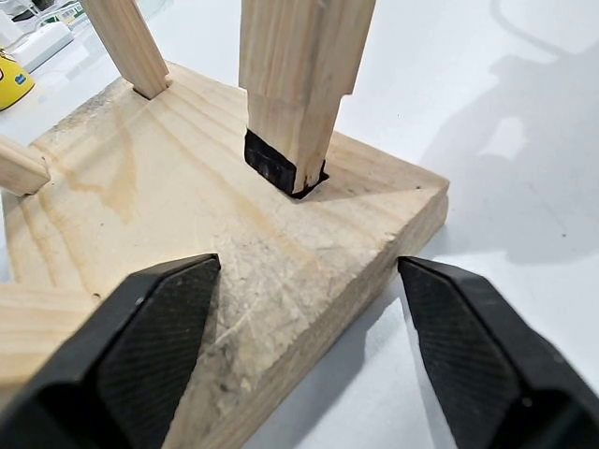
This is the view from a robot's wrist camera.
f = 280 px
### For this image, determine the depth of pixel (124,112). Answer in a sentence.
Pixel (124,112) is at a depth of 193 mm.

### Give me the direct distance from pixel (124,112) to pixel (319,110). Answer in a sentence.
From pixel (124,112) to pixel (319,110) it is 173 mm.

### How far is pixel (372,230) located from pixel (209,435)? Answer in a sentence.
The estimated distance from pixel (209,435) to pixel (372,230) is 73 mm.

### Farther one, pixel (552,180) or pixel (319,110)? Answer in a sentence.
Between pixel (552,180) and pixel (319,110), the more distant from the lens is pixel (552,180).

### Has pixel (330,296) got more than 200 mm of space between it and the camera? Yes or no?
No

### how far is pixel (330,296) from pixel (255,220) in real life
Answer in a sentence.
Measured point to point, pixel (255,220) and pixel (330,296) are 44 mm apart.

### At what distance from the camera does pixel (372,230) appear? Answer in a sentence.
From where the picture was taken, pixel (372,230) is about 91 mm away.

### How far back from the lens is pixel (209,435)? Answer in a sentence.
Pixel (209,435) has a depth from the camera of 73 mm.

